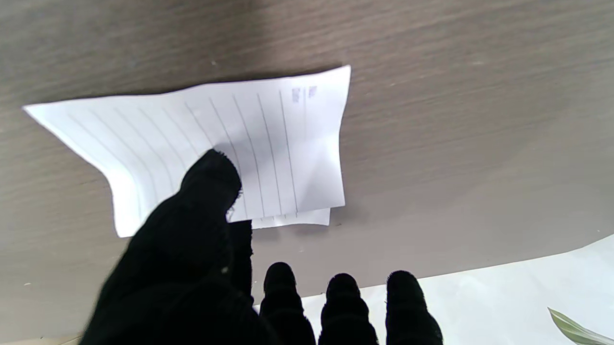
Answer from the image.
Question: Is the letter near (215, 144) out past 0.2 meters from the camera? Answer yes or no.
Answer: No

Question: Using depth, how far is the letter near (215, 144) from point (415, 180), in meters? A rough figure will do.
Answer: roughly 0.12 meters

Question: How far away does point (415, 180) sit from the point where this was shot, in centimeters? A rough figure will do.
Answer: 17 centimeters or so.

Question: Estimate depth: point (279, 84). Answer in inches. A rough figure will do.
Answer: The depth is 4 inches.

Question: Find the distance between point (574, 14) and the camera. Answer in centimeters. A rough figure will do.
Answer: Close to 9 centimeters.

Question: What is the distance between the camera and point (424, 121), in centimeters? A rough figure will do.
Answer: 12 centimeters or so.

